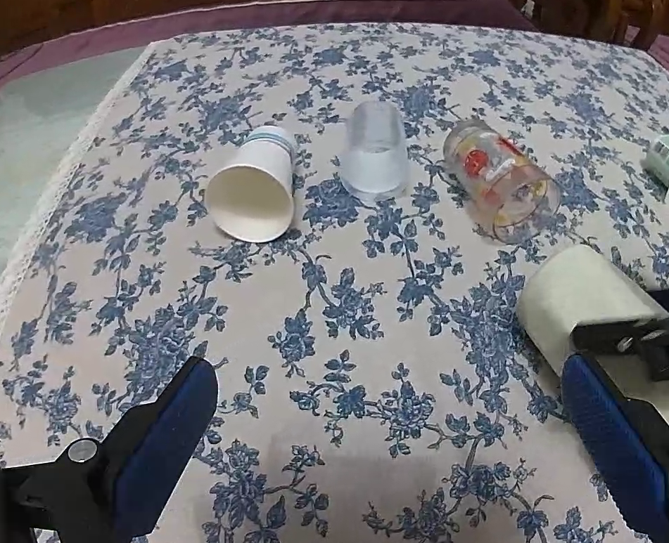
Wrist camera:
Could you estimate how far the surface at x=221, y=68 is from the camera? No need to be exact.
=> 22 inches
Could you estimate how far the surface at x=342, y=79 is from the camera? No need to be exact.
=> 20 inches
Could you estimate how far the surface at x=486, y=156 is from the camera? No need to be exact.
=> 13 inches
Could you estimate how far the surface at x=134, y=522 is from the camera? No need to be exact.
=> 3 inches
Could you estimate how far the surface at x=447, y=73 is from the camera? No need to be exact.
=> 21 inches
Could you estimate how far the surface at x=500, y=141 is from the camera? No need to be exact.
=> 13 inches
